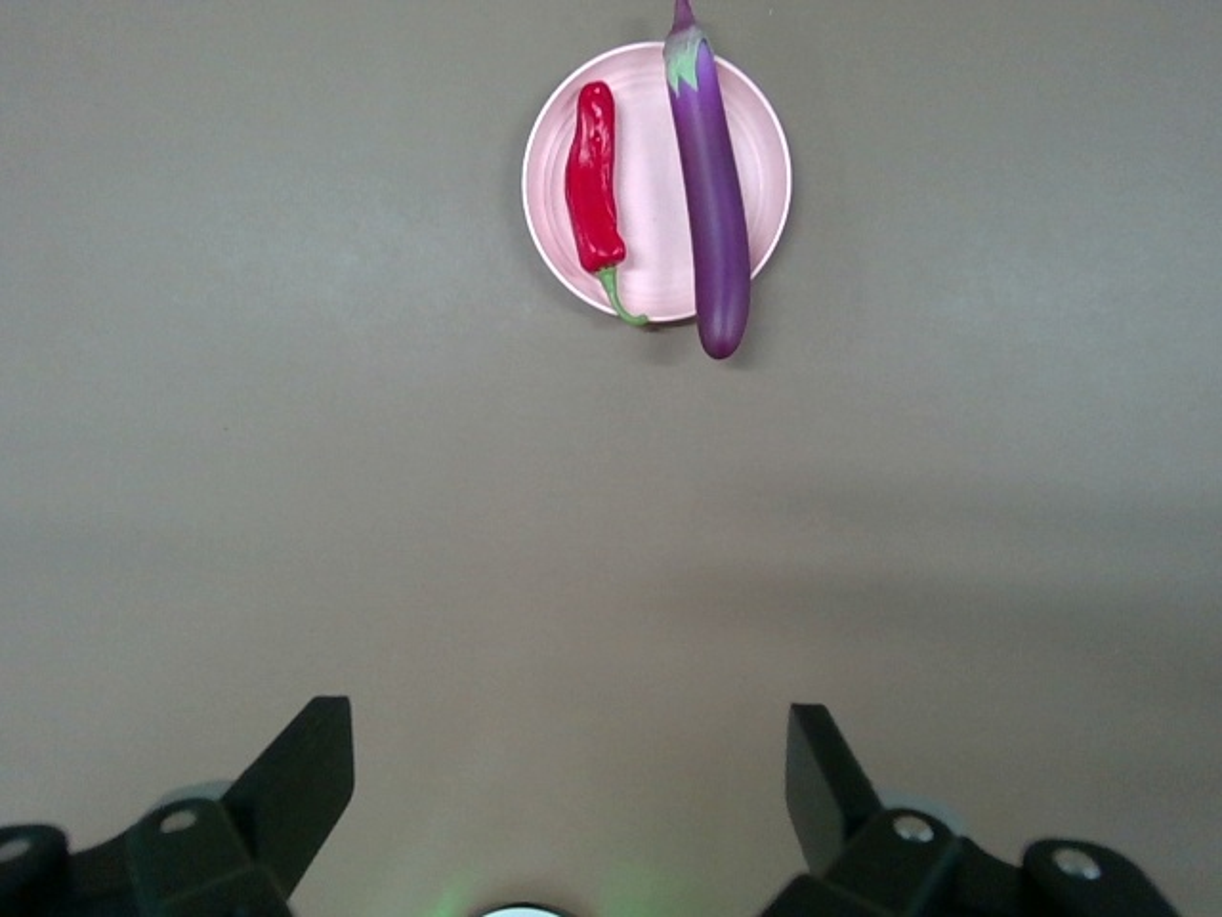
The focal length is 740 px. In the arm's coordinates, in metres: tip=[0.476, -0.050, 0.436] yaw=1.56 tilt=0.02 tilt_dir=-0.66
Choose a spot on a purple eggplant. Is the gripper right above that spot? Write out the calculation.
Purple eggplant: pixel (707, 153)
Spot straight below the gripper: (612, 486)
Error right in the image ≈ 0.071 m
Error up in the image ≈ 0.236 m
Image right, in the arm's axes = (cos(yaw), sin(yaw)) = (cos(1.56), sin(1.56)) = (0.011, 1.000)
Image up, in the arm's axes = (-sin(yaw), cos(yaw)) = (-1.000, 0.011)
Move = error right · image right + error up · image up = 0.071 · (0.011, 1.000) + 0.236 · (-1.000, 0.011) = (-0.235, 0.074) m
Goal = tip + move = (0.476, -0.050) + (-0.235, 0.074) = (0.241, 0.024) m
Length of the move = √((-0.235)² + 0.074²) = 0.246 m
Lined up (within 0.02 m)? 0.246 ≥ 0.02, so no
